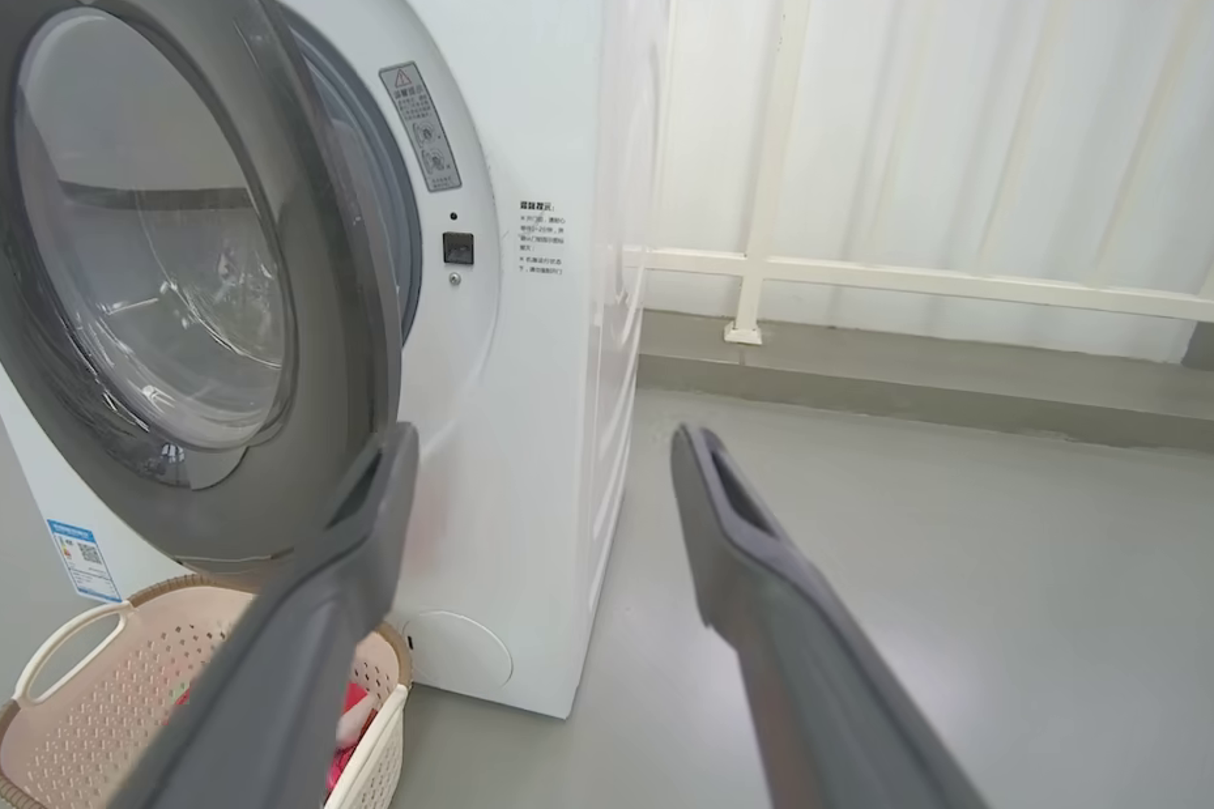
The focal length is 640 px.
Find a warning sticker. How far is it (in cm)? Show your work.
Position in the image: (404, 85)
Opposite edges: (397, 66), (449, 190)
Size in pixels = sqrt((449 - 397)^2 + (190 - 66)^2) = 134 px
Actual size ≈ 8.2 cm
Depth = focal length * actual size / size in pixels = 640 * 8.2 / 134 = 39.2 cm
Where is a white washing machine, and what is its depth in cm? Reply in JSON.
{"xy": [289, 79], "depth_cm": 27.2}
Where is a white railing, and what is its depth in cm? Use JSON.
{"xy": [748, 264], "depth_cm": 114.5}
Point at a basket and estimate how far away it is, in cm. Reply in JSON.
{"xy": [68, 735], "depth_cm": 49.5}
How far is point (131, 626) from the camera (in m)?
0.555
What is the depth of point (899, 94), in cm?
104.0
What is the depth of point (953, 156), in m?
1.057
